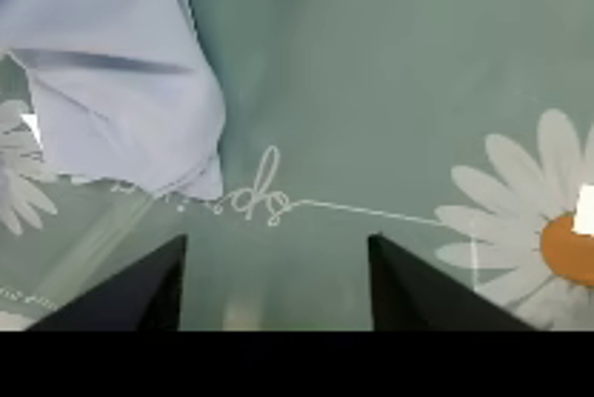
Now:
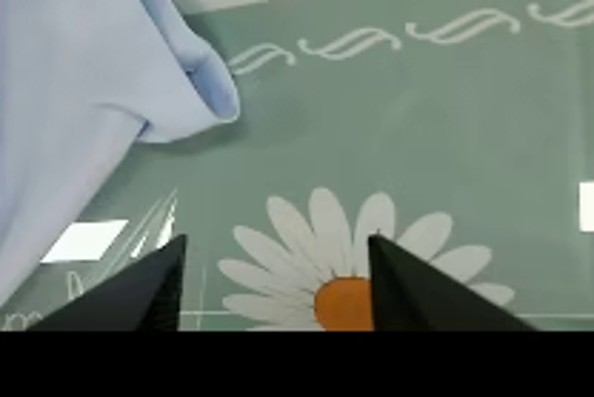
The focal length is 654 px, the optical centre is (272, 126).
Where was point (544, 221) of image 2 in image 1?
out of view
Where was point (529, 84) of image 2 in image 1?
out of view
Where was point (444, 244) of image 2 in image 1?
out of view
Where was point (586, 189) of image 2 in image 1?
out of view
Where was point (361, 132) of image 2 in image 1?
out of view
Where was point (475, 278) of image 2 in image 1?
out of view
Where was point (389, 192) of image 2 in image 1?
out of view
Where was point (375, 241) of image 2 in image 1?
on the gripper
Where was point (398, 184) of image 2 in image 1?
out of view
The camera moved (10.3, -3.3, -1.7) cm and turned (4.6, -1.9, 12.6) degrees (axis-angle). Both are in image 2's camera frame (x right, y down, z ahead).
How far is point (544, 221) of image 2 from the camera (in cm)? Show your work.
Match in image 1: out of view, so can't triangulate
Estimated depth ~ 23.5 cm
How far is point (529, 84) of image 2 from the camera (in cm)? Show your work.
Match in image 1: out of view, so can't triangulate
Estimated depth ~ 21.6 cm
